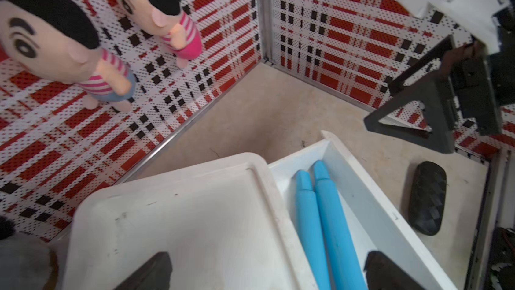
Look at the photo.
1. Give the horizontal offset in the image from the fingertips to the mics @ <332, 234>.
Right by 0.084 meters
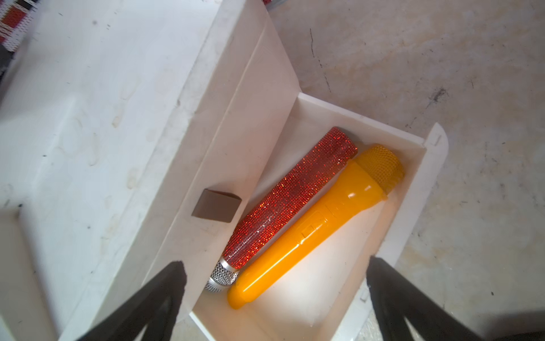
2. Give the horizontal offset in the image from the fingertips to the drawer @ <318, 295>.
Right by 0.050 meters
